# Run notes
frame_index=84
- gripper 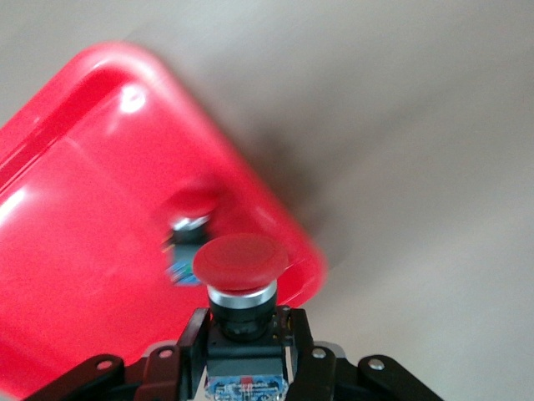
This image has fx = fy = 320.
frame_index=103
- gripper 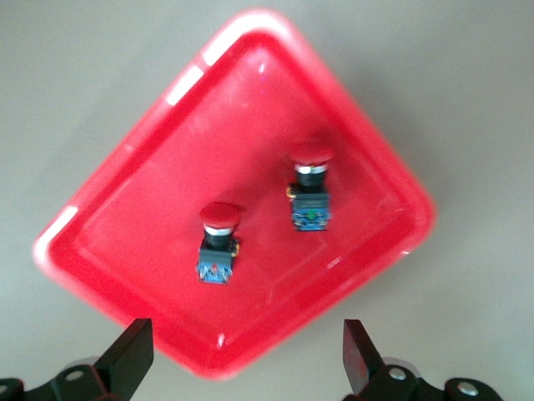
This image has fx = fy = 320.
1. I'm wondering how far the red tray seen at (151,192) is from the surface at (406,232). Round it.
about 0.26 m
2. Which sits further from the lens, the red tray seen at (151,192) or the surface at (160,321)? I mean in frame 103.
the surface at (160,321)
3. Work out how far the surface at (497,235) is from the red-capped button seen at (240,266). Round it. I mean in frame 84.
about 0.33 m
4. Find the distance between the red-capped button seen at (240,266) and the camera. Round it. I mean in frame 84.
about 0.13 m
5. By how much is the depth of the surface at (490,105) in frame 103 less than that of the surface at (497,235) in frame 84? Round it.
0.05 m
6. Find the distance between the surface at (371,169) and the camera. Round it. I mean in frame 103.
about 0.31 m
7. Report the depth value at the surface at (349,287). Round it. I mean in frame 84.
about 0.35 m
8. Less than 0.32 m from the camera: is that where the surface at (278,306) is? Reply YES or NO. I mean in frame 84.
YES
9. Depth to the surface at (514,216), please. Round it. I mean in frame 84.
about 0.33 m
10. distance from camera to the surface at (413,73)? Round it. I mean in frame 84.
about 0.26 m
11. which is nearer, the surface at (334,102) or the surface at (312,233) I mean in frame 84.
the surface at (334,102)
